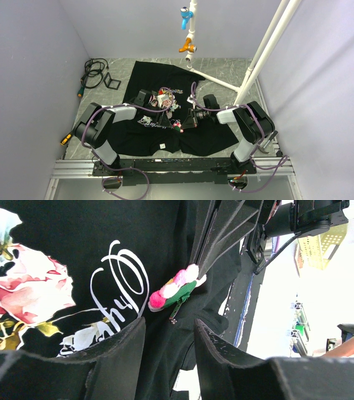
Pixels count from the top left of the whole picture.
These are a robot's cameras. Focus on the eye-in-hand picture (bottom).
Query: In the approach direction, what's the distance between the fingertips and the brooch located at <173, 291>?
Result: 2.2 centimetres from the fingertips.
